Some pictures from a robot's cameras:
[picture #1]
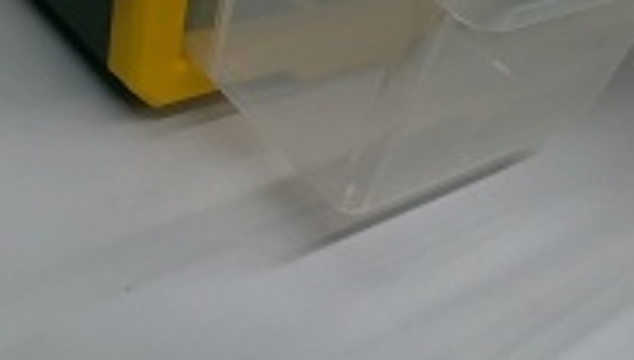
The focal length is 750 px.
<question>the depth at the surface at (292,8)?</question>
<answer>20.5 centimetres</answer>
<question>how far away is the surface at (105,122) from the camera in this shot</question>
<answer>25.6 centimetres</answer>
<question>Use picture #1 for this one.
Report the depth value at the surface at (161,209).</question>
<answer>23.1 centimetres</answer>
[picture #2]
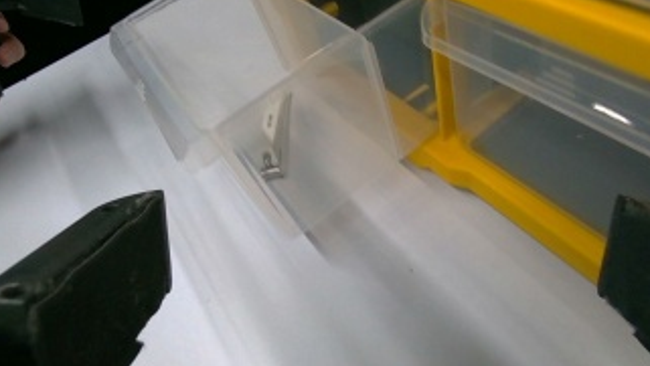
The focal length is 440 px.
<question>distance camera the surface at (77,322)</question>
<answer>6.4 centimetres</answer>
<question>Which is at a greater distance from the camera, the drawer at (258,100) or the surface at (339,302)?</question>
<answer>the surface at (339,302)</answer>
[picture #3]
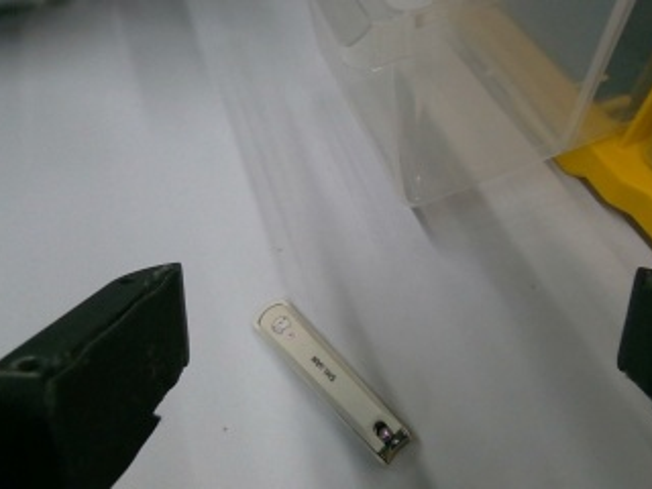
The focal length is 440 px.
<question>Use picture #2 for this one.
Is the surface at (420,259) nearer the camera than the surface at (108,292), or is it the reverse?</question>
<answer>the surface at (108,292)</answer>
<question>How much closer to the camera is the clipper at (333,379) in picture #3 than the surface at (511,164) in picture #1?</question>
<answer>14.5 centimetres</answer>
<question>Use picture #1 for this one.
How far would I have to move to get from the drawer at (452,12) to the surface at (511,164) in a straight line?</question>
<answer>13.9 centimetres</answer>
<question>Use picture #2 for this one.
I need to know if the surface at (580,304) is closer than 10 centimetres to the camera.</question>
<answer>no</answer>
